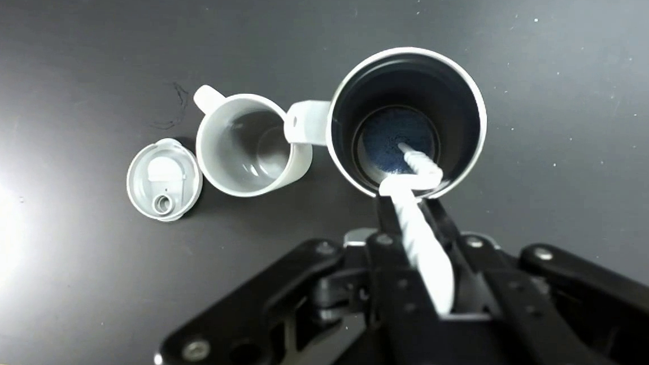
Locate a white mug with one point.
<212, 153>
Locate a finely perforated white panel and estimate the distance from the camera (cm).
I can't spot any finely perforated white panel.
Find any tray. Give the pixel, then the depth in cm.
I can't tell, because I don't see any tray.
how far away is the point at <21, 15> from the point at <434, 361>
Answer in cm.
Looks like 63.6 cm.
